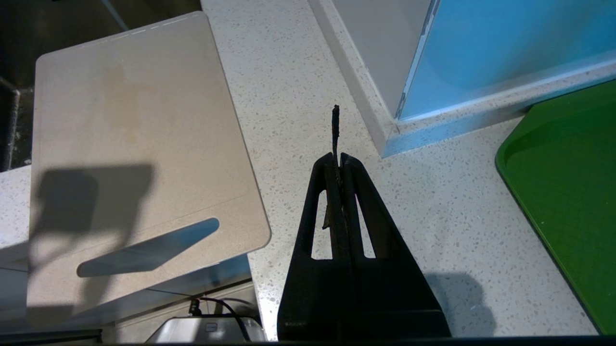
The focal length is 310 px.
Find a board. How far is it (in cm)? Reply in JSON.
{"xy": [134, 144], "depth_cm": 39.2}
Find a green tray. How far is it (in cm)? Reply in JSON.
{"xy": [568, 182], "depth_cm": 33.7}
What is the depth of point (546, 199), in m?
0.331
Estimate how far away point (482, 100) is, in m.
0.337
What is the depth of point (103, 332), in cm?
107.4
